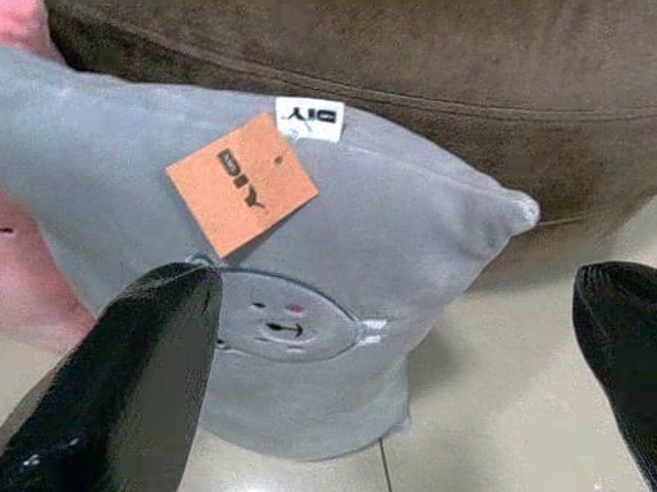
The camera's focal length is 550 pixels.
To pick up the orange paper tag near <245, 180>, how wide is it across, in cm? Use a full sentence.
To grasp the orange paper tag near <245, 180>, the gripper must open about 5 centimetres.
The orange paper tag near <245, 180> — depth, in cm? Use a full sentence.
Relative to the camera, the orange paper tag near <245, 180> sits at a depth of 21 centimetres.
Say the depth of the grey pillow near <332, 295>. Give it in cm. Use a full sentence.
The camera sees the grey pillow near <332, 295> at a depth of 24 centimetres.
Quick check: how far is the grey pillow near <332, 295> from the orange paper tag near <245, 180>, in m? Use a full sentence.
In the real scene, the grey pillow near <332, 295> and the orange paper tag near <245, 180> are separated by 0.06 metres, point to point.
